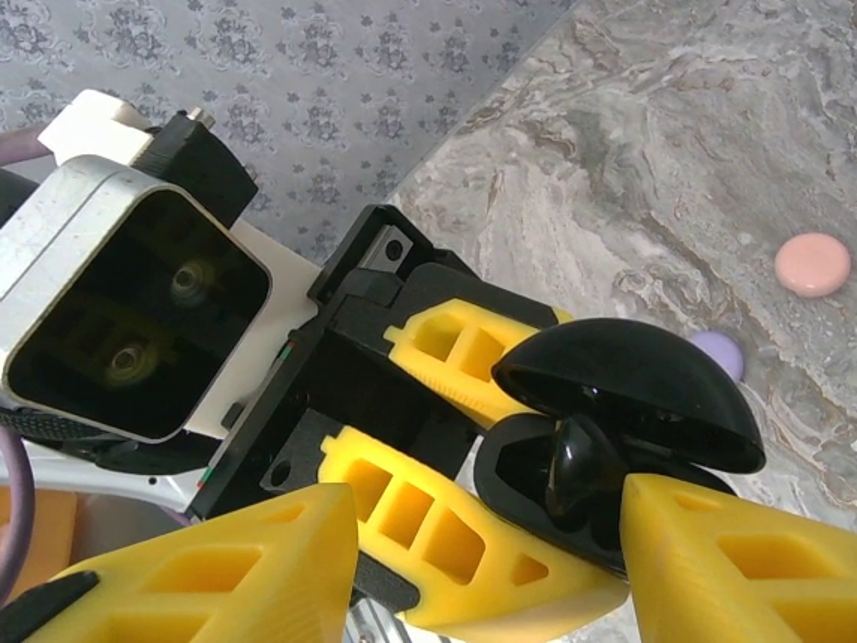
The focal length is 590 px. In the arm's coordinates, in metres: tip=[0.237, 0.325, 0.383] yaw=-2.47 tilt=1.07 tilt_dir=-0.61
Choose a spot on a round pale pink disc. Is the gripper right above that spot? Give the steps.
Round pale pink disc: at (814, 264)
Where the gripper would land: (519, 517)
Offset right in the image ≈ 0.095 m
Offset up in the image ≈ 0.213 m
Image right, in the arm's axes = (cos(yaw), sin(yaw)) = (cos(-2.47), sin(-2.47)) = (-0.783, -0.622)
Image up, in the arm's axes = (-sin(yaw), cos(yaw)) = (0.622, -0.783)
Move = offset right · image right + offset up · image up = 0.095 · (-0.783, -0.622) + 0.213 · (0.622, -0.783) = (0.058, -0.226) m
Target = tip + move = (0.237, 0.325) + (0.058, -0.226) = (0.295, 0.099) m
Distance to move = √(0.058² + (-0.226)²) = 0.233 m
Lined up (within 0.02 m)? 0.233 ≥ 0.02, so no
